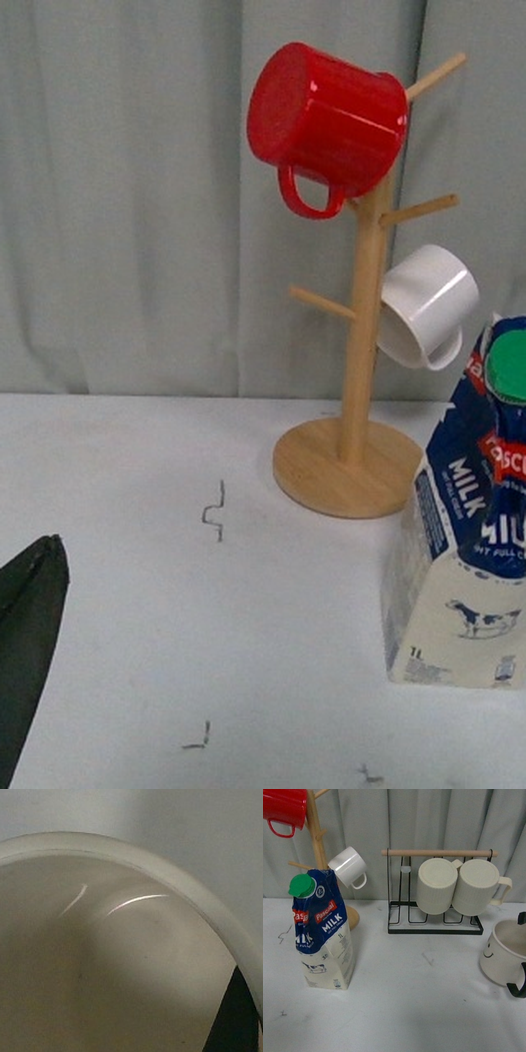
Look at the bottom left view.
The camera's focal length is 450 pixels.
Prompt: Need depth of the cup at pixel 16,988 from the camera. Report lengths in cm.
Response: 14.7 cm

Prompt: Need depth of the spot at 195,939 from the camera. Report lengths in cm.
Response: 15.4 cm

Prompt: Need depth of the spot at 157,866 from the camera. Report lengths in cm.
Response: 8.5 cm

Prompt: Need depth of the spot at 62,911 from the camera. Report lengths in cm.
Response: 14.9 cm

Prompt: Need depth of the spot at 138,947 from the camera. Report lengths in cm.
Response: 16.0 cm

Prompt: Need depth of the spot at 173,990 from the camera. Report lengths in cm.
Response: 15.7 cm

